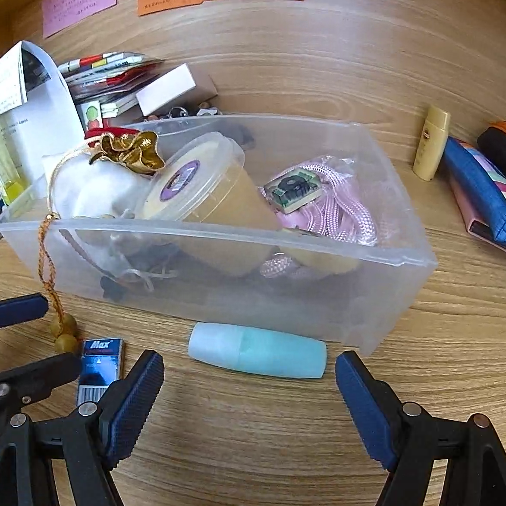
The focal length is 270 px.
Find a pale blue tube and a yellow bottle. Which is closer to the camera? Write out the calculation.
Pale blue tube: pixel (234, 347), depth ≈ 13.1 cm
Yellow bottle: pixel (435, 131), depth ≈ 21.7 cm
Compare the depths: 13.1 < 21.7
Answer: pale blue tube
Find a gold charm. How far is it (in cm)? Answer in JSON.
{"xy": [133, 150], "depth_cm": 13.1}
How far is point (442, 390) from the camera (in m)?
0.119
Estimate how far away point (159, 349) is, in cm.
14.6
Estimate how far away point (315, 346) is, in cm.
13.0
